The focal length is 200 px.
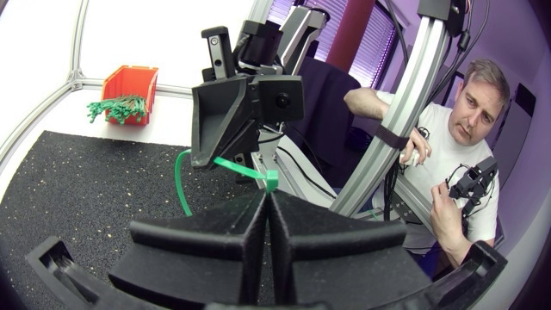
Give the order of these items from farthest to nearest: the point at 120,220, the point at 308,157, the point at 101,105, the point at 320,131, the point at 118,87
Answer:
the point at 308,157 → the point at 320,131 → the point at 118,87 → the point at 101,105 → the point at 120,220

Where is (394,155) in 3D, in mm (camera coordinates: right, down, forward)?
(149, 18, 194)

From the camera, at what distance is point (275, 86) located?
0.205 m

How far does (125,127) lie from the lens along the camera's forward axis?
0.424 m

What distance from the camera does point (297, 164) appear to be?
21.13 inches

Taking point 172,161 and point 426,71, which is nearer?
point 426,71

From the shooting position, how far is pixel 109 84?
15.28 inches

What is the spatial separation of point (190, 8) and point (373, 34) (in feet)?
10.581

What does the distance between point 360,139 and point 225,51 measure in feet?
11.912

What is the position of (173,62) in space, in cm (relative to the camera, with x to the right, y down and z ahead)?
(-37.2, -30.7, 66.3)

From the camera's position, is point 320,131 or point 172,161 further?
point 320,131

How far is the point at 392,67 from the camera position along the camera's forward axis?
9.990 ft

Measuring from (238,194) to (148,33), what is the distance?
2.208 ft

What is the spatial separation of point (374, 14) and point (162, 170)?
3588mm

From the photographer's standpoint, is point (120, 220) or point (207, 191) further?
point (207, 191)

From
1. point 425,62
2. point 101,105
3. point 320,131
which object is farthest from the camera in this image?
point 320,131

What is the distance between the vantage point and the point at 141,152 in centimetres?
36.6

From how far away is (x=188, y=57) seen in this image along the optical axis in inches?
26.66

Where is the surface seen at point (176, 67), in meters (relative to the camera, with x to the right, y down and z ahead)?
(-0.361, -0.289, 0.680)

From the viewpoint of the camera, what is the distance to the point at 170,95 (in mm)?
686

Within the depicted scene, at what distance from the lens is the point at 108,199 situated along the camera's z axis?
0.236 m

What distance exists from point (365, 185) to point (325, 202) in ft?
0.819

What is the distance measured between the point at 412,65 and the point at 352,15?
2.378 metres
